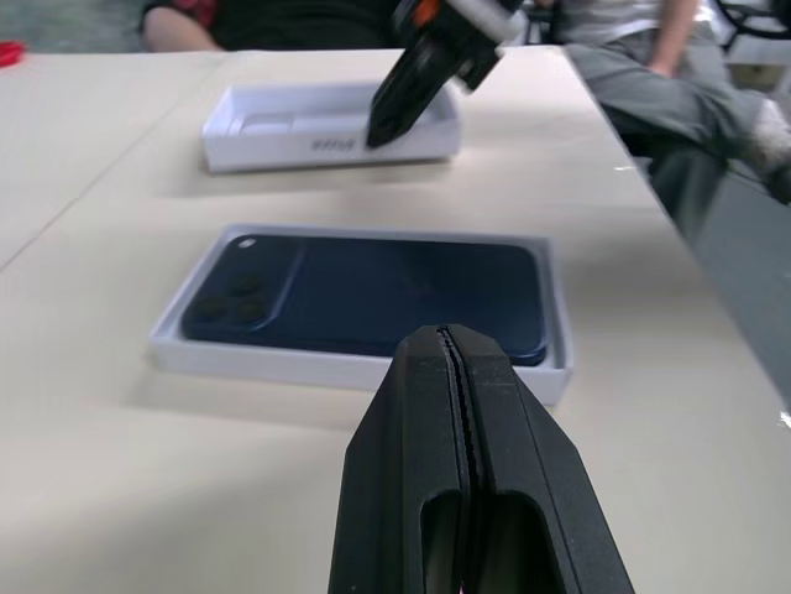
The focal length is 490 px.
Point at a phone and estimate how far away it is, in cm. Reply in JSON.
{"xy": [303, 293], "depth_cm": 21.3}
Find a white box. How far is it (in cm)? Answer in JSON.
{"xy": [179, 355], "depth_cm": 19.9}
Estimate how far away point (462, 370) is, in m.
0.07
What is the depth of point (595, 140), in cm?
36.6
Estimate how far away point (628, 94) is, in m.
0.88
